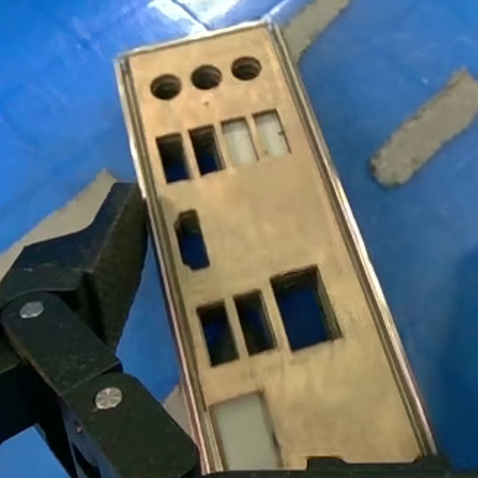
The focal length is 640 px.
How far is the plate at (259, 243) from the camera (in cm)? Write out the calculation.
Real size ≈ 4.6 cm
Edges: (162, 281), (360, 234)
Size in the image = √((360 − 162)² + (281 − 234)²) = 204 px
Distance from the camera = focal length × real size ÷ size in the image = 640 × 4.6 ÷ 204 = 14.4 cm
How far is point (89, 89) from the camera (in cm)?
17.9
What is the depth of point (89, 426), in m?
0.080
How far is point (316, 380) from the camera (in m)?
0.131
